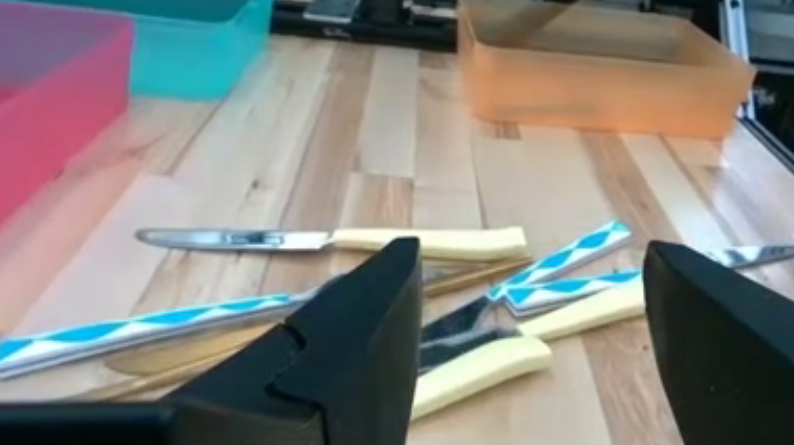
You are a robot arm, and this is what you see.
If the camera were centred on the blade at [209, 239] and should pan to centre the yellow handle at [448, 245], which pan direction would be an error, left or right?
Left

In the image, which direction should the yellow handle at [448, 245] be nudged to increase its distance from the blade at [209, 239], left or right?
Right

